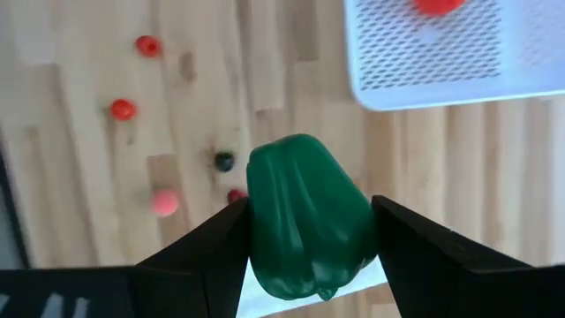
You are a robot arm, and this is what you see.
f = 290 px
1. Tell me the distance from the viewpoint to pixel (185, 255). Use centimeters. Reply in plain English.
From the viewpoint of this photo, pixel (185, 255) is 6.3cm away.
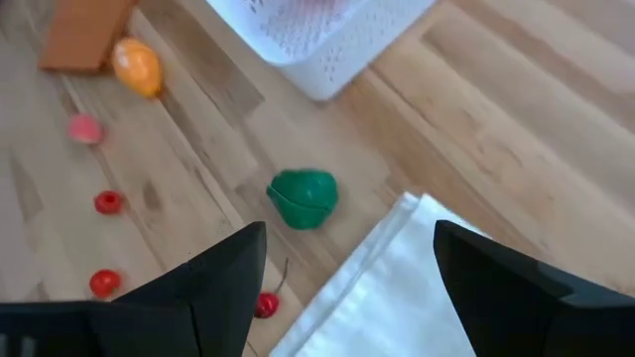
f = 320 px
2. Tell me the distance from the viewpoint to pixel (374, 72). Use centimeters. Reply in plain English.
From the viewpoint of this photo, pixel (374, 72) is 28.6cm away.
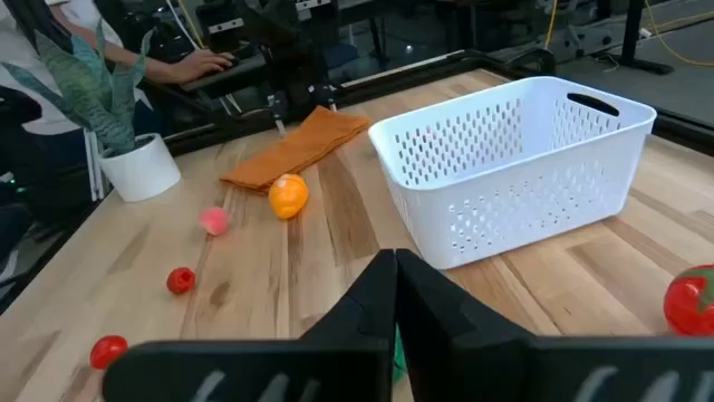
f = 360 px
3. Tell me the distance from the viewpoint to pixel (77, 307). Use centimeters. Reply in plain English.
From the viewpoint of this photo, pixel (77, 307) is 36.3cm away.
